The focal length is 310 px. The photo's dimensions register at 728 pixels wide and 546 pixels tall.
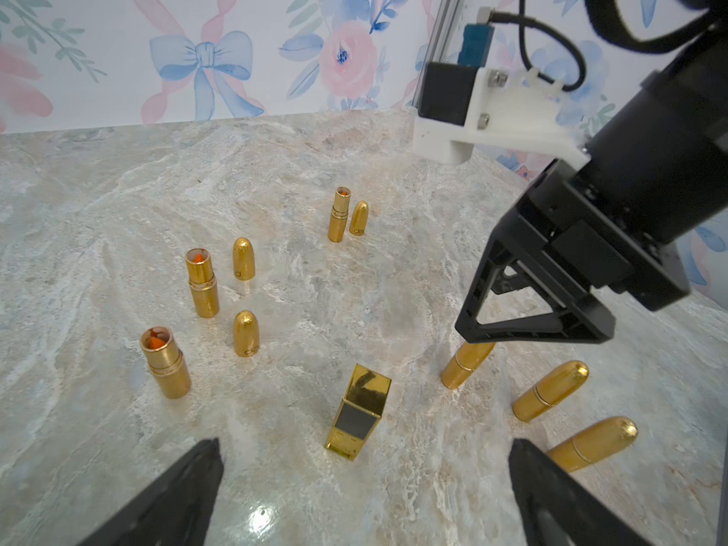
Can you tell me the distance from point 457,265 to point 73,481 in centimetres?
37.6

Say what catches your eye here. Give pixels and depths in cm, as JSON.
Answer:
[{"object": "square lipstick", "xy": [357, 415], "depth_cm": 16.8}, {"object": "capped gold lipstick", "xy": [464, 367], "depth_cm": 24.8}]

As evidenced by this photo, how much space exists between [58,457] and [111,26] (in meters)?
0.452

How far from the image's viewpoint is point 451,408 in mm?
258

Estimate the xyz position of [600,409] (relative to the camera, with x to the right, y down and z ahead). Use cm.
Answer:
(22.9, 12.4, 29.3)

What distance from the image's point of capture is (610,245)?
118 mm

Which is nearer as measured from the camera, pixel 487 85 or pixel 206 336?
pixel 487 85

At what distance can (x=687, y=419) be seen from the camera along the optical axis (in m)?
0.308

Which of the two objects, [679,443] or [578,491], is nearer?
[578,491]

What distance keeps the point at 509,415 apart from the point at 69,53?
61.1cm

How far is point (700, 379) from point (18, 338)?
654 mm

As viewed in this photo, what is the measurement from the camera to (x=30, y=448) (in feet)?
0.594

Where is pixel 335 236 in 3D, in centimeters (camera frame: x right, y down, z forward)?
(-3.4, -4.0, 36.1)

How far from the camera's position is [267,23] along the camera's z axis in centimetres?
48.4

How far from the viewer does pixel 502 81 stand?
0.508ft

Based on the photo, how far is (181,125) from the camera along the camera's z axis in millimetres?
460

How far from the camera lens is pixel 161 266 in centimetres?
28.7

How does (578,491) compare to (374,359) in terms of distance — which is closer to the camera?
(578,491)
